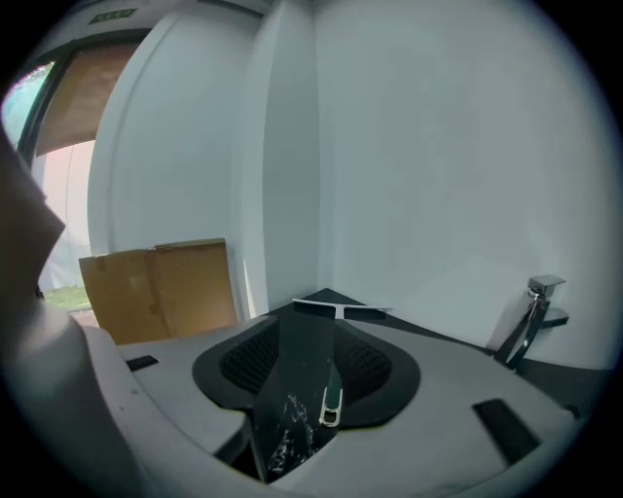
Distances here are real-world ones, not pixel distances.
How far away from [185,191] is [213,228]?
195 millimetres

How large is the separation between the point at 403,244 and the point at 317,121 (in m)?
0.431

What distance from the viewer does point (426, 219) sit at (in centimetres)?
22.4

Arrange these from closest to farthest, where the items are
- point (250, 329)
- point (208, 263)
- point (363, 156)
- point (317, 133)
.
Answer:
1. point (250, 329)
2. point (363, 156)
3. point (317, 133)
4. point (208, 263)

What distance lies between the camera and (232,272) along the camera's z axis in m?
0.613

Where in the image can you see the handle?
[329, 389]

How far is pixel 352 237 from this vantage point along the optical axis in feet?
1.142

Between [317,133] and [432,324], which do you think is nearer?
[432,324]

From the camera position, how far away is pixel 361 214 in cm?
32.1

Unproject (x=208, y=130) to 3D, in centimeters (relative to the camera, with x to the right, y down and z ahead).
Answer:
(-44.2, -49.8, 45.0)

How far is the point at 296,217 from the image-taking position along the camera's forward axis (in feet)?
1.323

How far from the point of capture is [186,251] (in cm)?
49.7

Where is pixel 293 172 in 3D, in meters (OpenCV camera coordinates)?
(-0.051, -0.203, 0.372)

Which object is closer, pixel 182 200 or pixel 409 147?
pixel 409 147

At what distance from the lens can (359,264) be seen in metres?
0.344

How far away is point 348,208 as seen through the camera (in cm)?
34.6

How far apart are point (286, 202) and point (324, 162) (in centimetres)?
15.3

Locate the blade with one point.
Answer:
(340, 309)

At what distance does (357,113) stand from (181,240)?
741 millimetres
